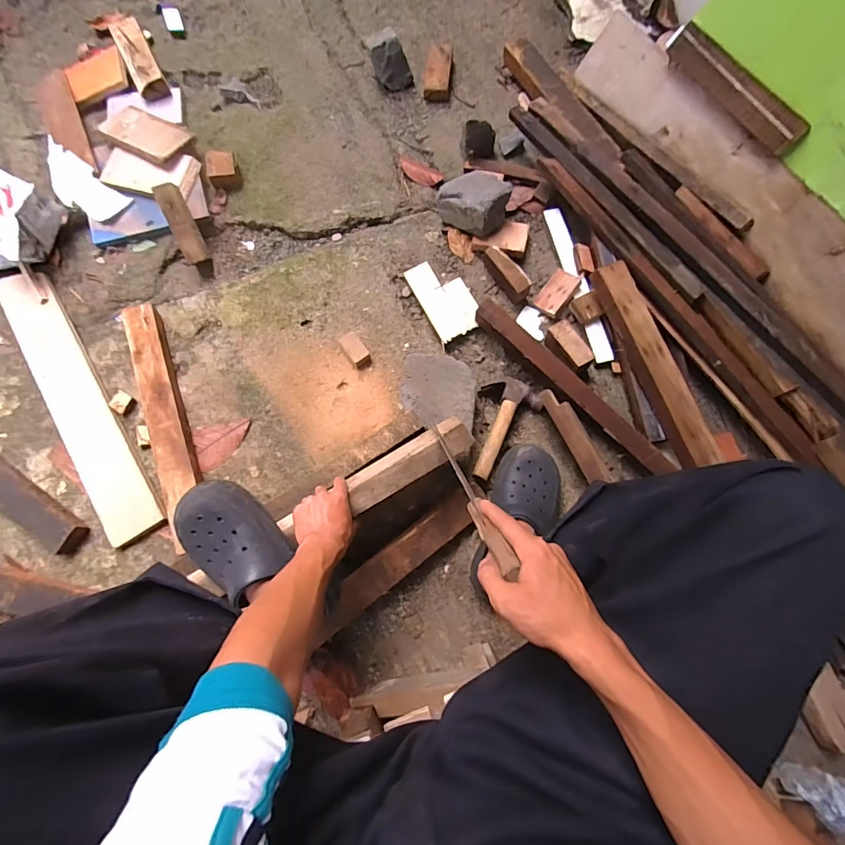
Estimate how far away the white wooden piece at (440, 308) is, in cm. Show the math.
Opposite edges: (423, 261), (466, 334)
Real size ≈ 17.3 cm
Size in the image = √((466 − 423)² + (334 − 261)²) = 85 px
Focal length ≈ 440 px
Distance from the camera = focal length × real size / size in the image = 440 × 17.3 / 85 = 89.6 cm
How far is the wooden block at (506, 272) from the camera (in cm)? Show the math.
Opposite edges: (486, 248), (527, 298)
Real size ≈ 13.0 cm
Size in the image = √((527 − 486)² + (298 − 248)²) = 65 px
Distance from the camera = focal length × real size / size in the image = 440 × 13.0 / 65 = 88.0 cm
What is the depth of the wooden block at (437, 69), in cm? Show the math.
Opposite edges: (439, 45), (435, 102)
Real size ≈ 13.6 cm
Size in the image = √((439 − 435)² + (102 − 45)²) = 57 px
Distance from the camera = focal length × real size / size in the image = 440 × 13.6 / 57 = 105.0 cm
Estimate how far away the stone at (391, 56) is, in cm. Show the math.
Opposite edges: (378, 32), (401, 91)
Real size ≈ 14.6 cm
Size in the image = √((401 − 378)² + (91 − 32)²) = 63 px
Distance from the camera = focal length × real size / size in the image = 440 × 14.6 / 63 = 102.0 cm
